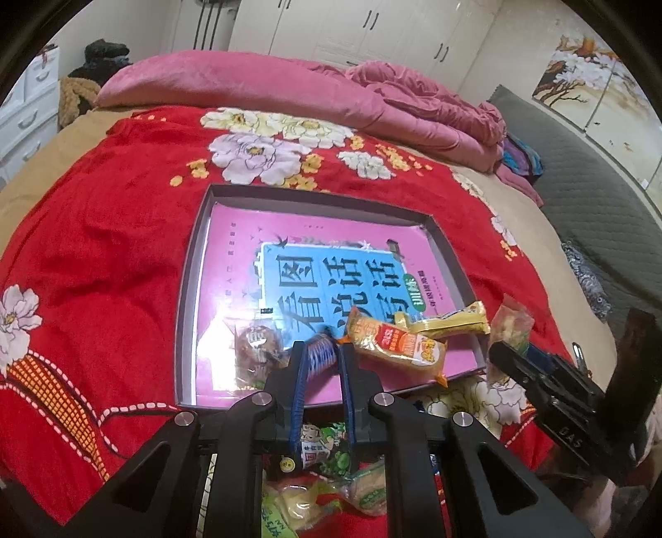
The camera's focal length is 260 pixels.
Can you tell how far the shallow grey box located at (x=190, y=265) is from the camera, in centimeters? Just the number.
19.6
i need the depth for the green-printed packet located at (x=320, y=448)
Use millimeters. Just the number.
149
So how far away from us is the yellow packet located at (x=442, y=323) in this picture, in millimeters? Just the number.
230
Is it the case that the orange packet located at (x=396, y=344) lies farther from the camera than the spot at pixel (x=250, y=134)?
No
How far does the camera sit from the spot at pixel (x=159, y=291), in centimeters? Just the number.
19.1
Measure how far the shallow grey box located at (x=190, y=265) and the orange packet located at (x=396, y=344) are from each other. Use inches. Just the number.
7.3
